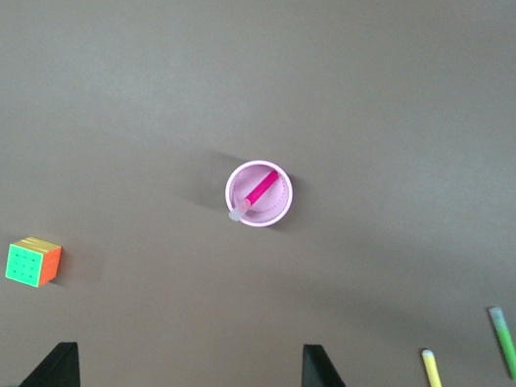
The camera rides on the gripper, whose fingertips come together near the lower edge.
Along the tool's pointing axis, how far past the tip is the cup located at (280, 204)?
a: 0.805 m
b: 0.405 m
b
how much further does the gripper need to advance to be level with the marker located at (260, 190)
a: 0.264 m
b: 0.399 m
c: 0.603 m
b
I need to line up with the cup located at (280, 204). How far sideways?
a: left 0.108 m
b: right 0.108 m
b
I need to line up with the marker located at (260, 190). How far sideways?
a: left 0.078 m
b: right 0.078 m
b
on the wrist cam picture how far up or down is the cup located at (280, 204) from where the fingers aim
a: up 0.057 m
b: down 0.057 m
a
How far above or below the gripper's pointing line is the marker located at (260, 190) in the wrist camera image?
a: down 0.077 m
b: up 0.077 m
b
